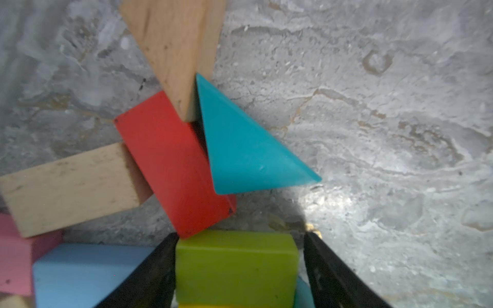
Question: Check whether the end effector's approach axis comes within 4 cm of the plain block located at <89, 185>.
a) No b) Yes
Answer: a)

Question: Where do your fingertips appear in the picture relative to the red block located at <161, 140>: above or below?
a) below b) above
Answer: a)

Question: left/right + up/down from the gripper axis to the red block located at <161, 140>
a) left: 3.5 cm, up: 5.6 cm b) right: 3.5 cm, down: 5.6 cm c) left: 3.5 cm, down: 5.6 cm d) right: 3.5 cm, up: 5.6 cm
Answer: a)

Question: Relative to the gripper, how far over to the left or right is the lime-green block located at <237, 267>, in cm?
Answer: Left: 0.3 cm

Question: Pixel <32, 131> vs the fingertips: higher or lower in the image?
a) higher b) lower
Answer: a)

